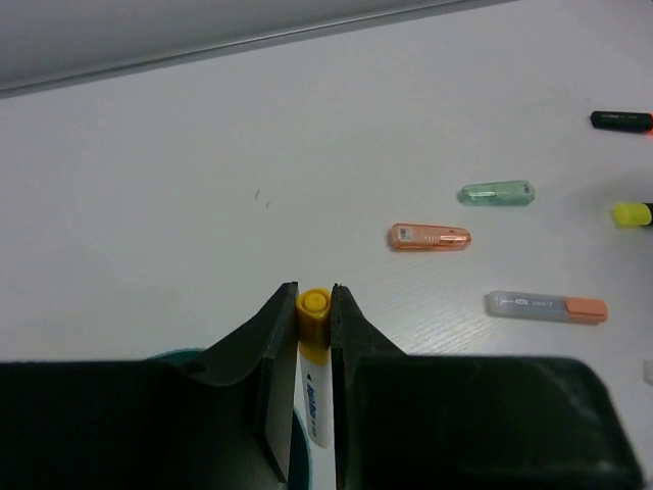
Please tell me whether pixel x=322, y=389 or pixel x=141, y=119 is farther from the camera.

pixel x=141, y=119

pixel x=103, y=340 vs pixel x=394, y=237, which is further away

pixel x=394, y=237

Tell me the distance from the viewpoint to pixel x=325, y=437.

roughly 17.7 centimeters

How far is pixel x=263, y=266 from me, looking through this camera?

roughly 38.9 centimeters

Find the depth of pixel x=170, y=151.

roughly 43.9 centimeters

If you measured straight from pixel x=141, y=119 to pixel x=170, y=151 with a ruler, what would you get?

roughly 5.9 centimeters

